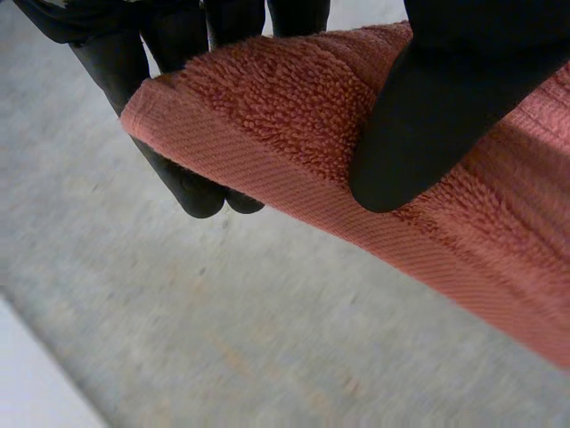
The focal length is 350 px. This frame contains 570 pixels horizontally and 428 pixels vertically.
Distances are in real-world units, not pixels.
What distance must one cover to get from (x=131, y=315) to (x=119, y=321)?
0.026 m

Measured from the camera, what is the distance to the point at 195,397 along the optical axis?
60.5 cm

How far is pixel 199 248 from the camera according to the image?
66.3cm

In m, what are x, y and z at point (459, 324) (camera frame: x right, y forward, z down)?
(0.282, 0.566, 0.175)

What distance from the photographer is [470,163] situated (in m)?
0.100

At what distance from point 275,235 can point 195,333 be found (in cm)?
22.9

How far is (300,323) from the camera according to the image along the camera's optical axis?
605 millimetres

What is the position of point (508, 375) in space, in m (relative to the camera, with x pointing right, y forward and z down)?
(0.346, 0.540, 0.248)

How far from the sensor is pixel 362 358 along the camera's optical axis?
578mm

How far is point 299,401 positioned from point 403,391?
0.170 metres

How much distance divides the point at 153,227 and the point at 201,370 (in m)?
0.283

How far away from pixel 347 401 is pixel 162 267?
1.331 ft

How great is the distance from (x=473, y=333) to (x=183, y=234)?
0.535 m

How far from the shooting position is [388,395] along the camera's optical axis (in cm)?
56.0

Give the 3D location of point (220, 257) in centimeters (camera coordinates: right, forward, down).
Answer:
(-12.2, 65.2, 7.5)

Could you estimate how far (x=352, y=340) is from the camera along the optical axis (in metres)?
0.586

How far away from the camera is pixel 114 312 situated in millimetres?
662

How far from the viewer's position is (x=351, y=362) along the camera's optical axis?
1.900 ft
